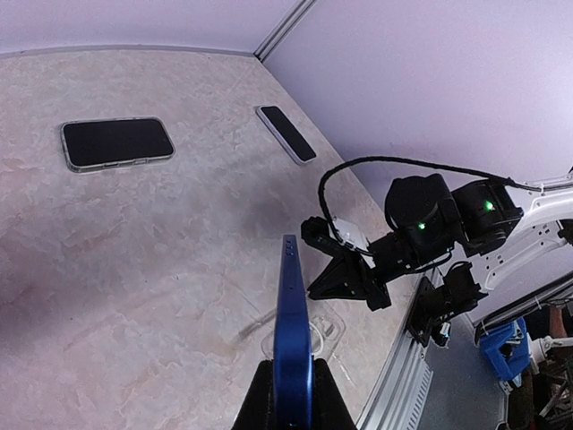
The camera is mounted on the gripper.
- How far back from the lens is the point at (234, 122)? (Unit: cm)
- Somewhere near 55 centimetres.
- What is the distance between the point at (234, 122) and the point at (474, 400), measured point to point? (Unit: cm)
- ~82 centimetres
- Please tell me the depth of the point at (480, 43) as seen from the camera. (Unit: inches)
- Maybe 22 inches.
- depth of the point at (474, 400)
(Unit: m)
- I'd estimate 0.58 metres.
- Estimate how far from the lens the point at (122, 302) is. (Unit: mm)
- It's about 271 millimetres away.
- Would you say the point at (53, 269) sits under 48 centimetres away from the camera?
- Yes.
